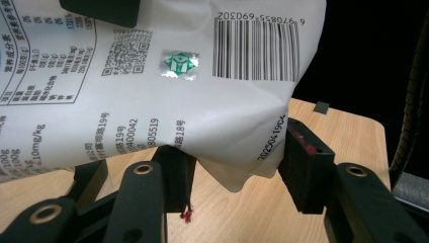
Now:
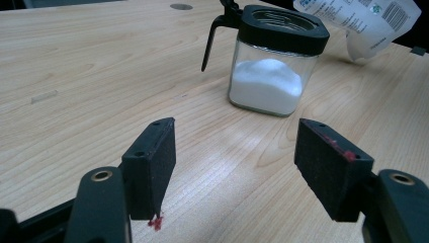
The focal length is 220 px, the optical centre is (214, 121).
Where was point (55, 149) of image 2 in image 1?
out of view
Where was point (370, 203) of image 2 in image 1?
on the gripper
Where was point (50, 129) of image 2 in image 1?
out of view
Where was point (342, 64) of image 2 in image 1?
hidden
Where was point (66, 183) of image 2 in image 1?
out of view
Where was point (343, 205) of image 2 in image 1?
on the gripper
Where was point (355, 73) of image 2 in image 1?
hidden
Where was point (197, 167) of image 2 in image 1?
out of view
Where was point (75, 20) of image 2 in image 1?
out of view
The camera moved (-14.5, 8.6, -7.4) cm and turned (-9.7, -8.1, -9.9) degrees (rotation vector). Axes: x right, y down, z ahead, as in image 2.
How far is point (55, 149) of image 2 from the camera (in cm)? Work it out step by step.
In image 1: out of view, so can't triangulate
Depth ≈ 16.2 cm
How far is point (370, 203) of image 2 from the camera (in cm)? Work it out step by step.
In image 1: it moves with the camera, so can't triangulate
Depth ≈ 6.4 cm
